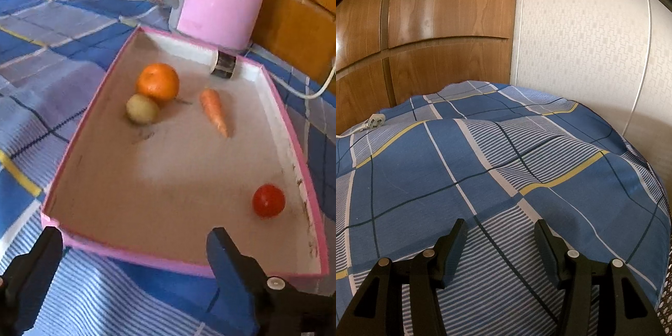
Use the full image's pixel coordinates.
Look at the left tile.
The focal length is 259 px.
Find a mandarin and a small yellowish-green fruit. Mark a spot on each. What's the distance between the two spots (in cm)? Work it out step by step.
Mandarin: pixel (157, 82), depth ≈ 22.7 cm
Small yellowish-green fruit: pixel (143, 109), depth ≈ 21.2 cm
Offset across the image ≈ 3.2 cm
Depth offset = 22.7 - 21.2 = 1.5 cm
Total distance = √(offset across the image² + depth offset²) = √(3.2² + 1.5²) = 3.5 cm
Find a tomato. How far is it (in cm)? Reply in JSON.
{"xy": [269, 201], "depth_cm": 17.0}
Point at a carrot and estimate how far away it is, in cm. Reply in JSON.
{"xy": [213, 112], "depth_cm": 24.1}
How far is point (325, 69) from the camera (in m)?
0.419
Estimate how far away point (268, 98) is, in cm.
28.4
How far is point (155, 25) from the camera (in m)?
0.421
